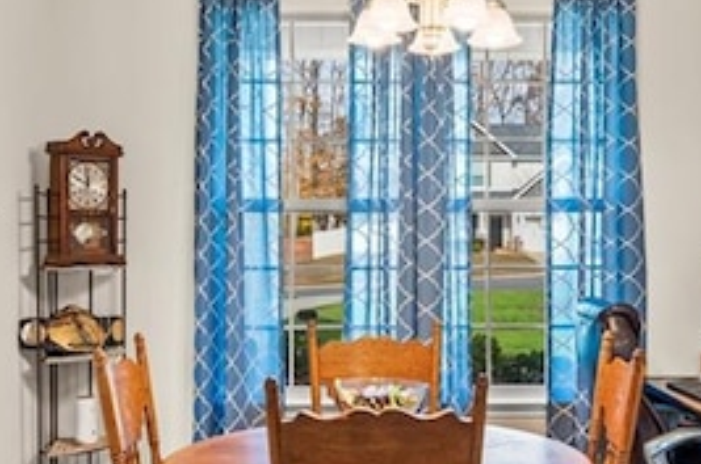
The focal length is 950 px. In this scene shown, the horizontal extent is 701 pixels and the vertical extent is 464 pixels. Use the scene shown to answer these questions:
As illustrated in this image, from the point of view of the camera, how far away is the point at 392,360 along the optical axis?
3.36m

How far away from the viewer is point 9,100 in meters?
3.85

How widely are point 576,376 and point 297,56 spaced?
6.27 ft

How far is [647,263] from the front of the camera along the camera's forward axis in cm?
422

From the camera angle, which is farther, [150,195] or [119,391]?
[150,195]

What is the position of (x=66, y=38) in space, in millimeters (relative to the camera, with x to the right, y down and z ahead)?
(-1246, -857, 4300)

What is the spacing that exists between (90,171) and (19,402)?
973mm

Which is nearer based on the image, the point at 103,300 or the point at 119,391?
the point at 119,391

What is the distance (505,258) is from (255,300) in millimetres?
1149

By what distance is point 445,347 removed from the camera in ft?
13.7

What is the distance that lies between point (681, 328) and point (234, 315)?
2.00 meters

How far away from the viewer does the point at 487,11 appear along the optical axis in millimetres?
2529

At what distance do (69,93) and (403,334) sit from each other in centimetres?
182

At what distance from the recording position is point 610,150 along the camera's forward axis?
4172mm

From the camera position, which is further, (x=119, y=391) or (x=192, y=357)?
(x=192, y=357)

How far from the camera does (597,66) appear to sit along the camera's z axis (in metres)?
4.18

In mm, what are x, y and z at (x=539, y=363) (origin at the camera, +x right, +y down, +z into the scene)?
(885, 613, 4364)

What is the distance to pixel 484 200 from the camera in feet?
14.2

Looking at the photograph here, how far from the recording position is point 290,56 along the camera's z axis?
14.3 feet

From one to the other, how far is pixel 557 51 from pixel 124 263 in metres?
2.10

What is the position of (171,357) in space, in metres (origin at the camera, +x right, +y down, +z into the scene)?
(-0.79, 0.56, 4.26)
